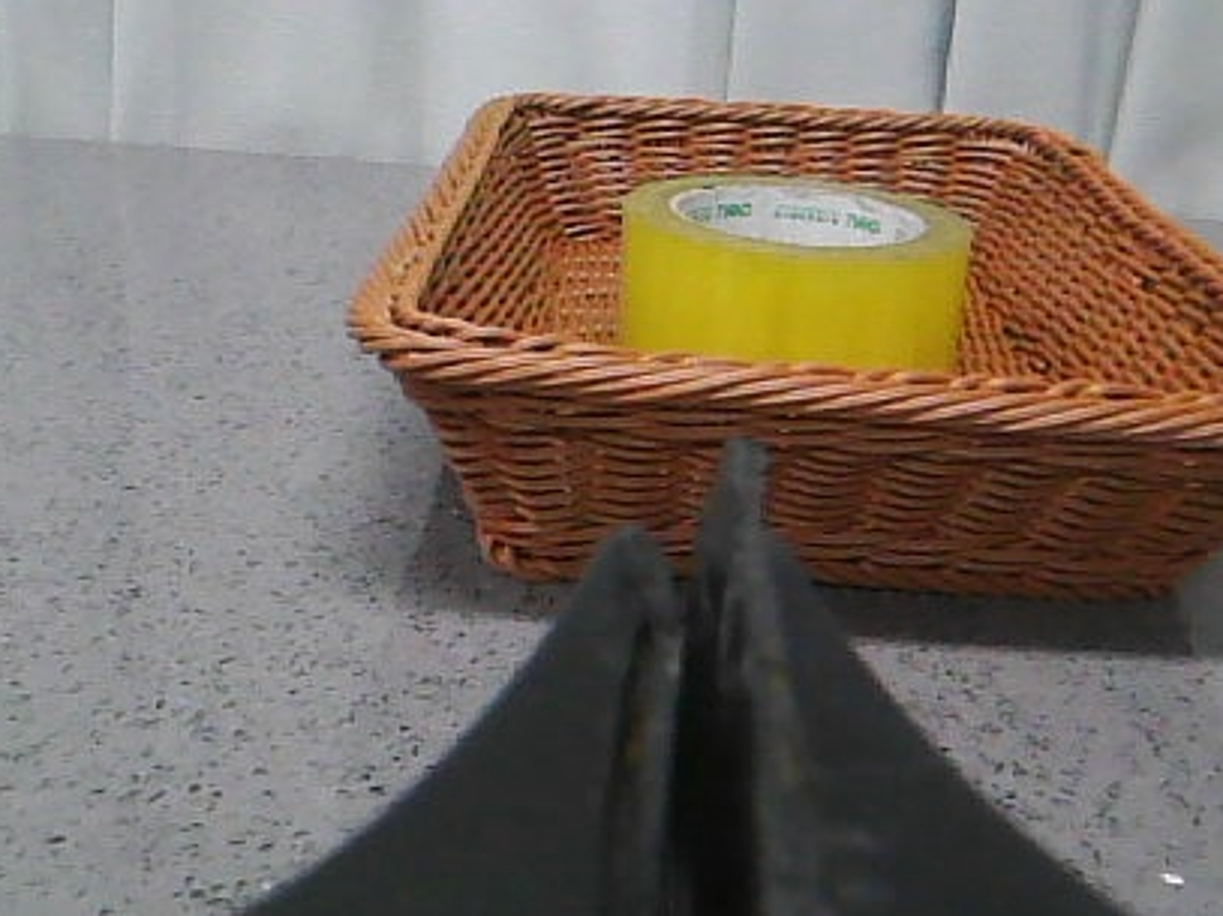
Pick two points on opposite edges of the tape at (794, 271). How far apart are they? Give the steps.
Real size ≈ 10.5 cm
Edge pixels: (622, 260), (967, 283)
Apparent size = √((967 − 622)² + (283 − 260)²) = 346 px
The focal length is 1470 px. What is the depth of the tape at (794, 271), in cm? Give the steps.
Distance from the camera = focal length × real size ÷ apparent size = 1470 × 10.5 ÷ 346 = 44.6 cm
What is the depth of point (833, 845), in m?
0.069
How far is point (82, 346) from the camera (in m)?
0.489
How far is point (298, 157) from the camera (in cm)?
78.7
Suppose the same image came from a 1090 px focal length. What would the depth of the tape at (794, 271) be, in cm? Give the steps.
Distance from the camera = focal length × real size ÷ apparent size = 1090 × 10.5 ÷ 346 = 33.1 cm
